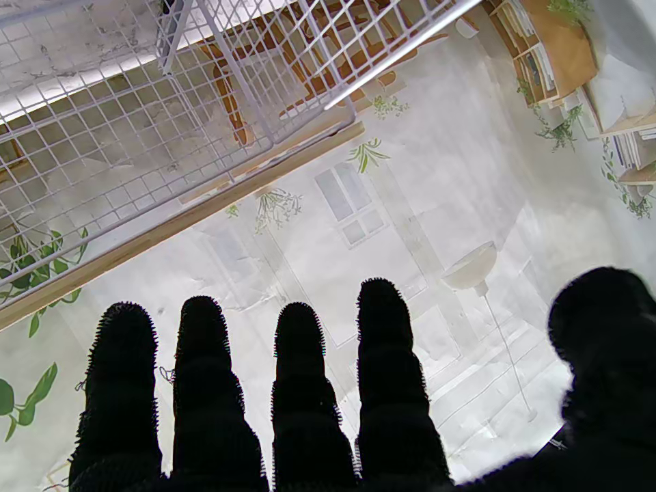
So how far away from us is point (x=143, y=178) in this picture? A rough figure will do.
61 cm
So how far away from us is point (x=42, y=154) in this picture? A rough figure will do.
57 cm
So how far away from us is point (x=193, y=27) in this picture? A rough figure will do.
41 cm
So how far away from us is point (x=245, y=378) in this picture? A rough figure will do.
65 cm
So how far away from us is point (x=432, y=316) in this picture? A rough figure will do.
75 cm
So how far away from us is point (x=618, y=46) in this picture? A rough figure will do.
101 cm
